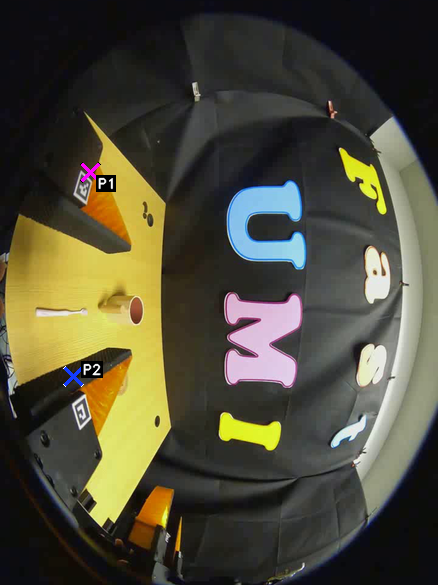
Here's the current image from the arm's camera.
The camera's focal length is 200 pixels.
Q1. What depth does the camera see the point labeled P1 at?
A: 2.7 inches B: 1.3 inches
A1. A

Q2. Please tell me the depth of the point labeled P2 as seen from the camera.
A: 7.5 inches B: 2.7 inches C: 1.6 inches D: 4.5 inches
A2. B

